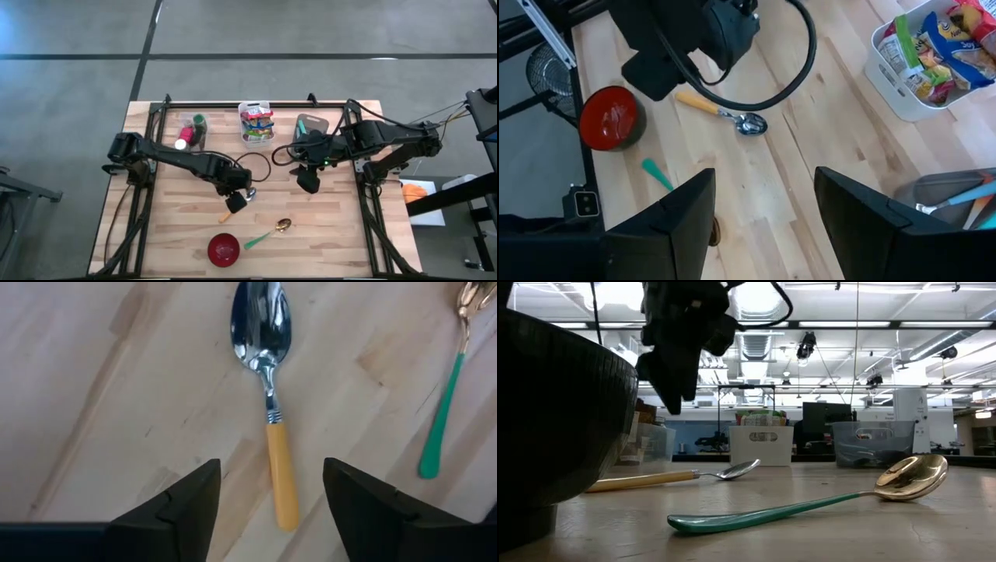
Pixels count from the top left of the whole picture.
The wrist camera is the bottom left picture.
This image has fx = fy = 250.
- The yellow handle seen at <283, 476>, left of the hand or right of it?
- Right.
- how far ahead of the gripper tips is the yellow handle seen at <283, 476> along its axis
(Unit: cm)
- 7.1 cm.
